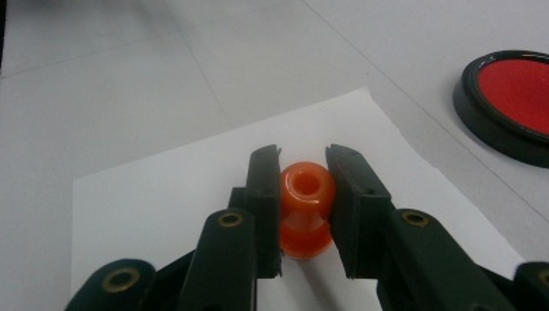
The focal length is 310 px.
Is pixel column 517, row 76 or is the small orange stamp at column 304, row 198 the farther one from the camera?
Options: the small orange stamp at column 304, row 198 | pixel column 517, row 76
Answer: pixel column 517, row 76
Is pixel column 321, row 273 or is pixel column 81, row 180 the farther one from the camera?
Options: pixel column 81, row 180 | pixel column 321, row 273
Answer: pixel column 81, row 180
Is pixel column 296, row 25 or is pixel column 98, row 160 the farther one from the camera?
Options: pixel column 296, row 25 | pixel column 98, row 160
Answer: pixel column 296, row 25
Is pixel column 296, row 202 or is pixel column 292, row 125 the farther one from the camera?
Options: pixel column 292, row 125 | pixel column 296, row 202
Answer: pixel column 292, row 125
